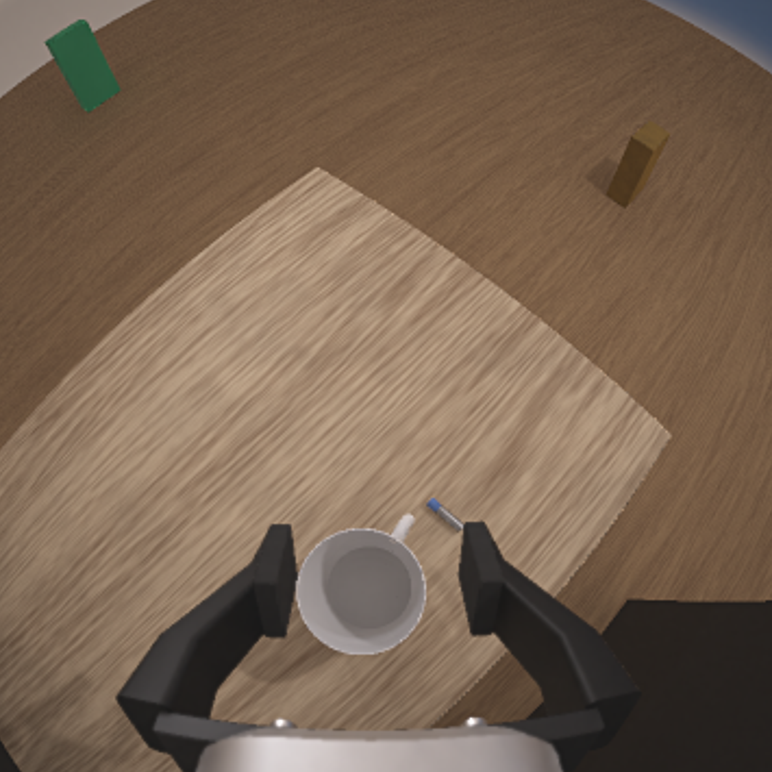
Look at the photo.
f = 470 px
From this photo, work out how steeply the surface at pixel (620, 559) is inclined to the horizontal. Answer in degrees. 0
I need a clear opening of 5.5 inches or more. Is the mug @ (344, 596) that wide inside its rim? No
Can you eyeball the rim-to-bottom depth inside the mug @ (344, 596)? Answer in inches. 4.4
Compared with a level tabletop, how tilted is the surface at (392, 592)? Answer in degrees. 0
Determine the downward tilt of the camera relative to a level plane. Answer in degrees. 67
